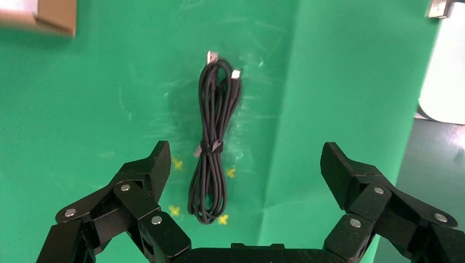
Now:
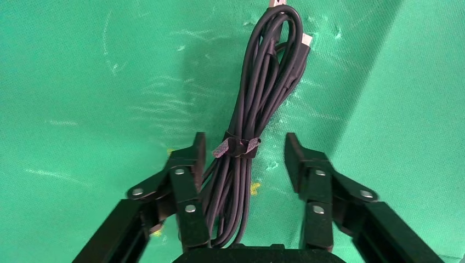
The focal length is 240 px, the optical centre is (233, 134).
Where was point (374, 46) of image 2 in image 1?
[286, 65]
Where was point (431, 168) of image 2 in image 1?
[350, 135]
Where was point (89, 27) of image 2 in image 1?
[111, 94]
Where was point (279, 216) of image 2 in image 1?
[253, 188]
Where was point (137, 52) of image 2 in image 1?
[140, 102]
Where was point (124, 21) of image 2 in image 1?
[129, 86]
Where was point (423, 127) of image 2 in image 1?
[335, 109]
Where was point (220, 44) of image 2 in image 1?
[188, 86]
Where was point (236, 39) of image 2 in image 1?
[197, 81]
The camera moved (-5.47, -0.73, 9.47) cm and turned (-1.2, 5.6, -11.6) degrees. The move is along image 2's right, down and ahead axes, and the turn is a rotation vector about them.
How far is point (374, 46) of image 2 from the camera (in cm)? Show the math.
Match in image 1: (286, 65)
Lens distortion: small
Without the rotation = (286, 65) rotated by (1.2, -5.6, 11.6) degrees = (275, 71)
Parallax in x = 275 - 374 = -99 px
Pixels from centre = 275 - 233 = 42 px
Depth = (focal length × move right - pixels from centre × move ahead) / parallax = (240 × (-5.47) - 42 × 9.47) / (-99) = (-1312.8 - 397.74) / (-99) = -1710.54 / (-99) = 17.3 cm
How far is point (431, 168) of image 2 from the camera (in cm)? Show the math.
Match in image 1: (350, 135)
Lens distortion: small
Without the rotation = (350, 135) rotated by (1.2, -5.6, 11.6) degrees = (320, 150)
Parallax in x = 320 - 431 = -111 px
Pixels from centre = 320 - 233 = 87 px
Depth = (focal length × move right - pixels from centre × move ahead) / parallax = (240 × (-5.47) - 87 × 9.47) / (-111) = (-1312.8 - 823.89) / (-111) = -2136.69 / (-111) = 19.2 cm
